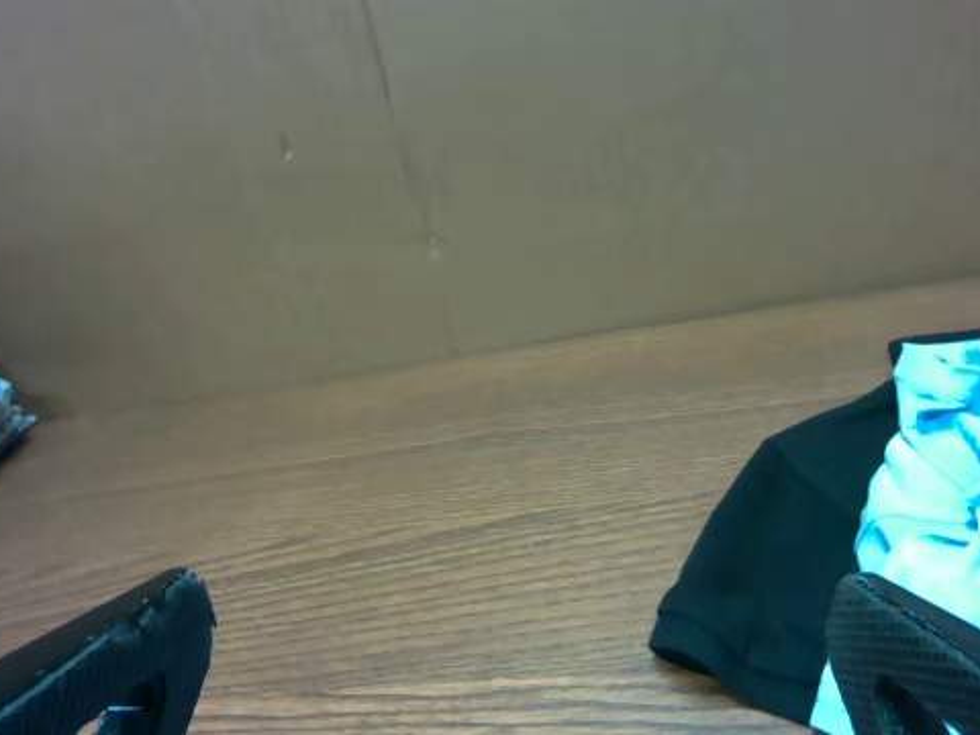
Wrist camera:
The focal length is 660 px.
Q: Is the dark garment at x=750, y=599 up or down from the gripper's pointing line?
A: down
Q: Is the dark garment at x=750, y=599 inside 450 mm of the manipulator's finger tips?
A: yes
